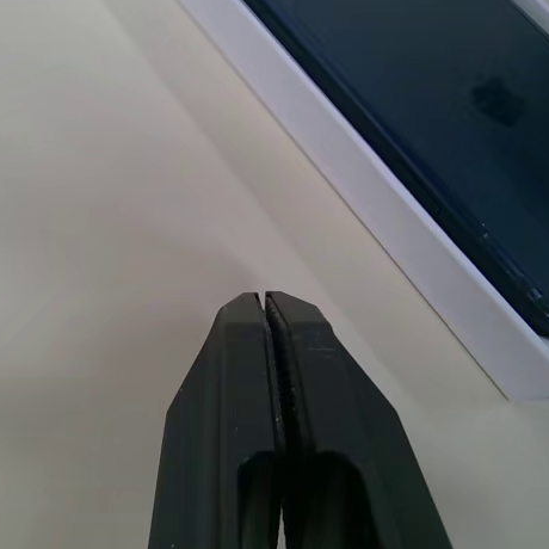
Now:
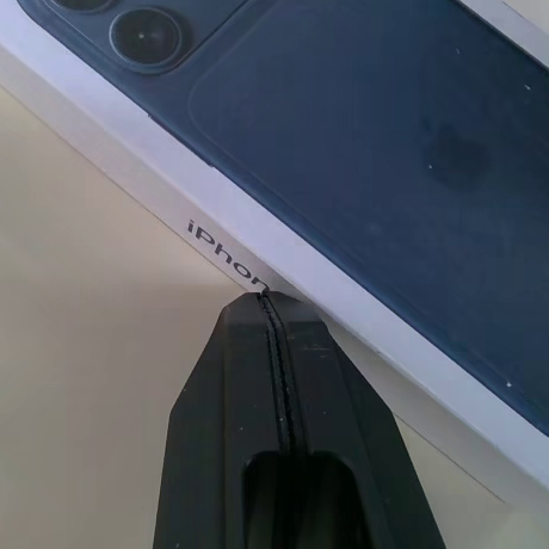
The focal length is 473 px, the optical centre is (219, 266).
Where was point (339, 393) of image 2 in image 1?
on the gripper
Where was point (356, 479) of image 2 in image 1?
on the gripper
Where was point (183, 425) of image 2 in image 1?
on the gripper
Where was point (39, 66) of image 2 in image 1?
out of view
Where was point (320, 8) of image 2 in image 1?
out of view
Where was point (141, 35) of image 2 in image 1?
out of view
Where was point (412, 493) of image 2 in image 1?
on the gripper
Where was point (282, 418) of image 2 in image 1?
on the gripper
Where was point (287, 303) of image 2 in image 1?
on the gripper
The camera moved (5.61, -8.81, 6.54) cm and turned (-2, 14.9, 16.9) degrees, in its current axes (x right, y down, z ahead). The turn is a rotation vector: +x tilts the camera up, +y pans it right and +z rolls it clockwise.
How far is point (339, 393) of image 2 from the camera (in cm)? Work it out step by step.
In image 1: it moves with the camera, so can't triangulate
Depth by eye ≈ 6.5 cm
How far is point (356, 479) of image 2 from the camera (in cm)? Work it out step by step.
In image 1: it moves with the camera, so can't triangulate
Depth by eye ≈ 5.5 cm
